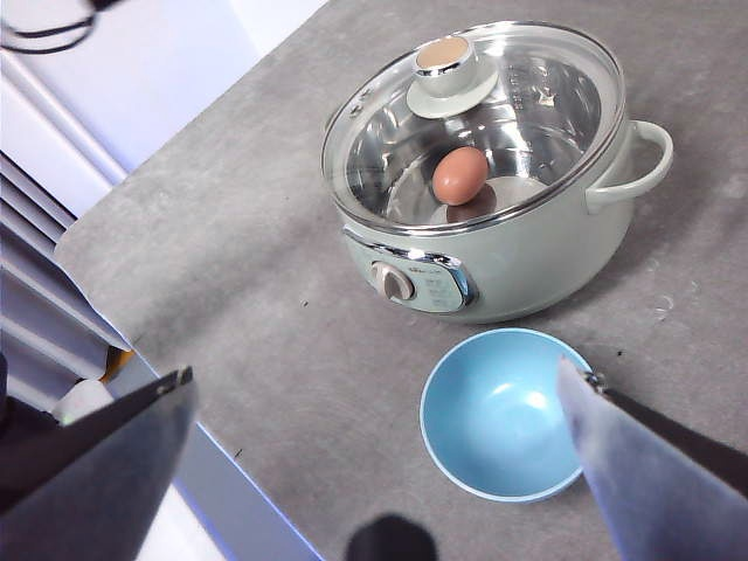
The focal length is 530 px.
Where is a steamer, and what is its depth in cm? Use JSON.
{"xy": [538, 275], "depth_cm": 38.2}
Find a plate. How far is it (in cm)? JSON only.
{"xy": [435, 386], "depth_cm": 38.4}
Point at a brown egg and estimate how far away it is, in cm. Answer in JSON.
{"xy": [461, 175], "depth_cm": 45.5}
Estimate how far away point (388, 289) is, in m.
0.405
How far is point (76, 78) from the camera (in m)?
1.301
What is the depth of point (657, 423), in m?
0.102
